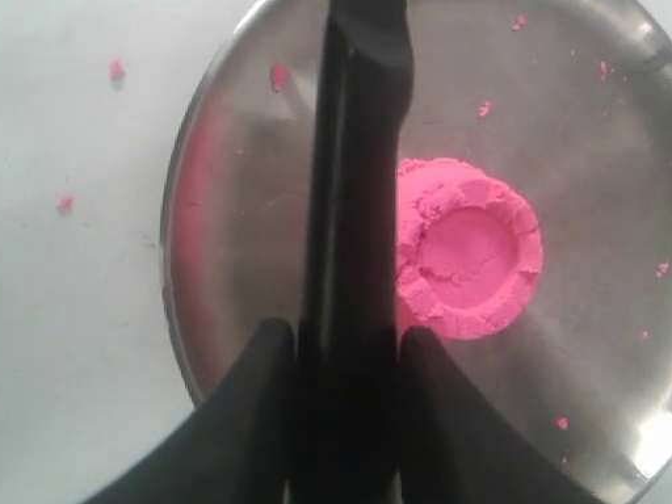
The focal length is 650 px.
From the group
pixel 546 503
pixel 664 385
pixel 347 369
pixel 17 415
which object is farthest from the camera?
pixel 664 385

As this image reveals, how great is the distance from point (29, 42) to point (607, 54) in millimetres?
256

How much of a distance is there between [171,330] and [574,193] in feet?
0.640

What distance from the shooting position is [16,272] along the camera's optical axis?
0.248 metres

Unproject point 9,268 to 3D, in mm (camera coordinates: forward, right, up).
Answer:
(248, -121, -6)

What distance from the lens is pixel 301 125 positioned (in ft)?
0.912

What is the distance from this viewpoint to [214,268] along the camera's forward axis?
260 mm

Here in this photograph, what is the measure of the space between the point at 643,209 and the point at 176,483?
0.988 feet

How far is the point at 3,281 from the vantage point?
0.810ft

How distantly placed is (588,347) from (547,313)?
26 millimetres

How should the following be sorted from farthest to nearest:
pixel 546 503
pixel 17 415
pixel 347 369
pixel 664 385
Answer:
pixel 664 385
pixel 17 415
pixel 347 369
pixel 546 503

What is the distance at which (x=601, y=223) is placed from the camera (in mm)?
310

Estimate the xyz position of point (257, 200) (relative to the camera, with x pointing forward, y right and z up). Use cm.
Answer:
(26.9, -3.2, 2.2)

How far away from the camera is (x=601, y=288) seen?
1.005 ft

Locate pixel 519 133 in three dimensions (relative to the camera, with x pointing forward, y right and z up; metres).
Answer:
(0.302, 0.086, 0.056)

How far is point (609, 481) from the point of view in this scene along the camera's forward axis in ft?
0.973

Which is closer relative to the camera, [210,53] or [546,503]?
[546,503]

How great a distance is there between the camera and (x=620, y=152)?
0.315 m

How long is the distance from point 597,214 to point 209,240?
185 millimetres

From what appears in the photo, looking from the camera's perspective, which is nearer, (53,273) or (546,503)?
(546,503)

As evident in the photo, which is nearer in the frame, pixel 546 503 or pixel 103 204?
pixel 546 503

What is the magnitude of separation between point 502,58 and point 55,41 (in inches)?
7.58

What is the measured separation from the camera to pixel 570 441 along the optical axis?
11.67 inches
